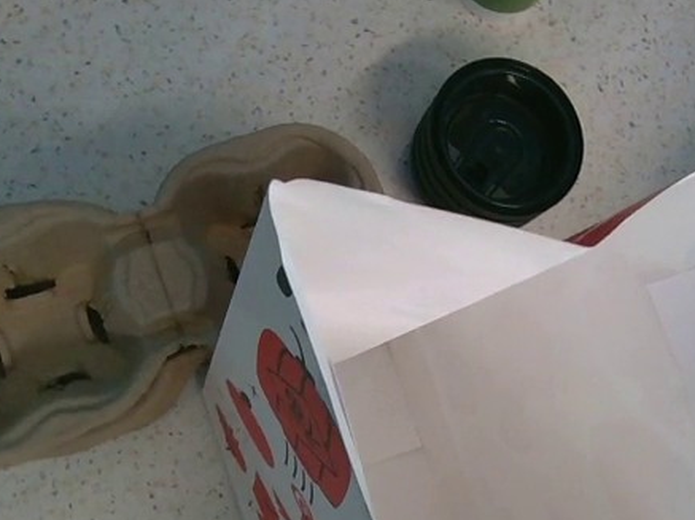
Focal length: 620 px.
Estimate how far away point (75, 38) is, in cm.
35.3
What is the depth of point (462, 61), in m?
0.390
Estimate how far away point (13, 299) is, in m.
0.275
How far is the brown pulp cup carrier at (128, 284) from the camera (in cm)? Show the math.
Real span: about 9.0 cm
Opposite edges: (108, 210), (163, 412)
Apparent span = sqrt((163 - 108)^2 + (412 - 210)^2) = 209 px
Distance from the camera = focal length * real span / apparent span = 620 * 9.0 / 209 = 26.7 cm
